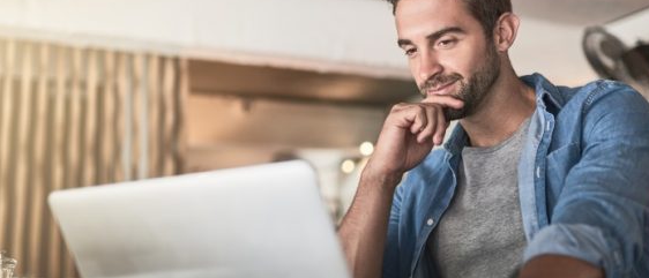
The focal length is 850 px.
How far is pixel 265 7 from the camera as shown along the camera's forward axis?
4865mm

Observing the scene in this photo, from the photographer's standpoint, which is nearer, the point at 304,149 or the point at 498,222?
the point at 498,222

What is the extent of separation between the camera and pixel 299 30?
4.95 metres

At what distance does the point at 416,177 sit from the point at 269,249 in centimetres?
92

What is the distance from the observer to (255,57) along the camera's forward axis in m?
4.81

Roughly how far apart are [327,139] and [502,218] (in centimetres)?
672

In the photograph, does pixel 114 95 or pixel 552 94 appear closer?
pixel 552 94

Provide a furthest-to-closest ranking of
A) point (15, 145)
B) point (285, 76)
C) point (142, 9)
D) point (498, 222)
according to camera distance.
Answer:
point (285, 76), point (15, 145), point (142, 9), point (498, 222)

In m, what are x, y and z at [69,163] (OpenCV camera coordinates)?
(-1.36, 0.13, 4.50)

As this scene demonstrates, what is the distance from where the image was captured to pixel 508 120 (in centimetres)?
171

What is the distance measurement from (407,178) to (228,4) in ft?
10.3

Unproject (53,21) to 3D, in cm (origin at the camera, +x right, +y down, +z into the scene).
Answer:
(-141, -62, 438)

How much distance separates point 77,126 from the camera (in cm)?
454

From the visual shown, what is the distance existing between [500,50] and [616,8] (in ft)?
12.8

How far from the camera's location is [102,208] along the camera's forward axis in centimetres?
106

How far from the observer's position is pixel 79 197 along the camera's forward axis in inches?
42.7

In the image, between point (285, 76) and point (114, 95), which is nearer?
point (114, 95)

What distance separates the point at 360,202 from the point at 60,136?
129 inches

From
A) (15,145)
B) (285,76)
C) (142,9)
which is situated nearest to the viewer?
(142,9)

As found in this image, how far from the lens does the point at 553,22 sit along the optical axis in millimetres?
5616

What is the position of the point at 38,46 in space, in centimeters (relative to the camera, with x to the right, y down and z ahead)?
(-153, -49, 449)

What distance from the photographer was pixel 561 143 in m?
1.53

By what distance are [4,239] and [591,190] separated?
3.71 meters
